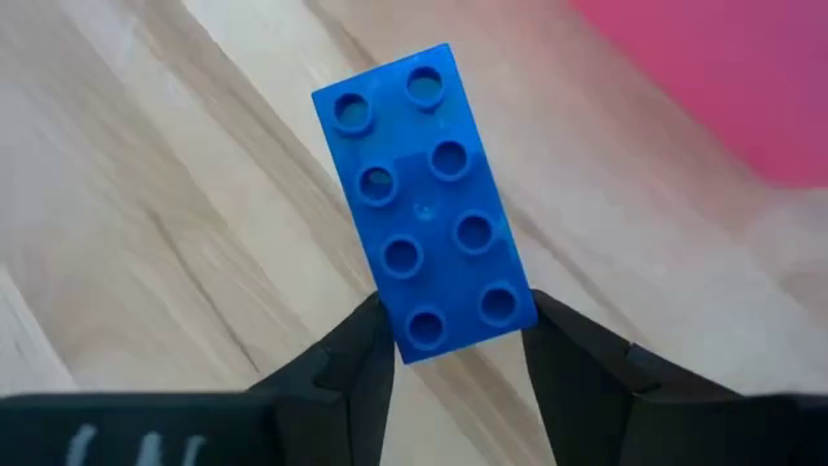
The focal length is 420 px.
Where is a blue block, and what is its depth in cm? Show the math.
Location: (395, 111)
Edge pixels: (379, 67), (472, 343)
Size in pixels = √((472 − 379)² + (343 − 67)²) = 291 px
Real size ≈ 6.4 cm
Distance from the camera = focal length × real size ÷ size in pixels = 420 × 6.4 ÷ 291 = 9.2 cm
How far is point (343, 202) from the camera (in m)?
0.172
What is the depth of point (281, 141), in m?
0.181
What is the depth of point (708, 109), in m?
0.157
